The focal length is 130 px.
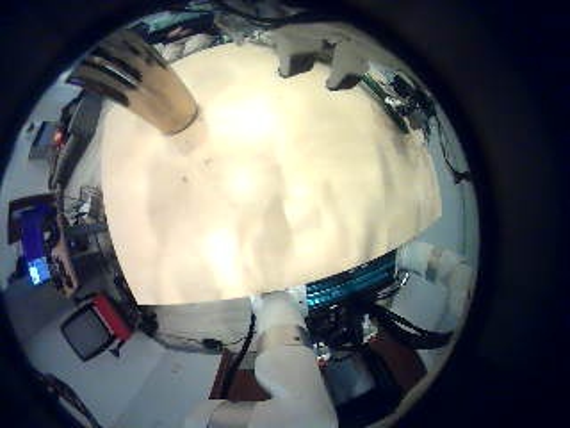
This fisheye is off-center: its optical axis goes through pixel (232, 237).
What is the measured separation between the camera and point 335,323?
1.025ft

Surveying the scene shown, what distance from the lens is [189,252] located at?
0.280 m

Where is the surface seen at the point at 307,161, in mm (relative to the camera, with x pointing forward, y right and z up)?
(209, 135, 143)

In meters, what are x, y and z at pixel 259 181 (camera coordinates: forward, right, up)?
(0.231, 0.044, 0.104)

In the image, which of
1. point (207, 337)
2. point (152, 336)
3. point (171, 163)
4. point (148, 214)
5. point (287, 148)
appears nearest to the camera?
point (287, 148)

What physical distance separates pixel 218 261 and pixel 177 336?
1.632 m

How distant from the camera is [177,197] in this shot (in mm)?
260

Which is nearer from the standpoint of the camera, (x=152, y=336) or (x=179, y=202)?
(x=179, y=202)

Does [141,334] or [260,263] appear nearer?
[260,263]

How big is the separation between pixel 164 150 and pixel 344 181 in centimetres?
38.5

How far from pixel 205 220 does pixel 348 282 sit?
399mm

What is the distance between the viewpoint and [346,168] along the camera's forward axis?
196 mm

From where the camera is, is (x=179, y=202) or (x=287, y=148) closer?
(x=287, y=148)

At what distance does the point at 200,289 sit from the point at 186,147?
0.320 meters

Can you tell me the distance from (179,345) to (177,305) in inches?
28.42

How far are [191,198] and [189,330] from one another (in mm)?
1499

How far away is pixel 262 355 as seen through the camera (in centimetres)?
15.0

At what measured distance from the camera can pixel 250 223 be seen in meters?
0.248

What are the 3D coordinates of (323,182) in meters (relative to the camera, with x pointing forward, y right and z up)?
(0.212, 0.166, 0.103)

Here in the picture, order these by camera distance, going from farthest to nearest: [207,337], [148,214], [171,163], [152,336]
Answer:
[152,336] → [207,337] → [148,214] → [171,163]

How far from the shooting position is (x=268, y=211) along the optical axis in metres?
0.239

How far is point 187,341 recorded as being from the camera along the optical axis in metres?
1.261

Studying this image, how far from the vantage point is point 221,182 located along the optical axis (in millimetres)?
241
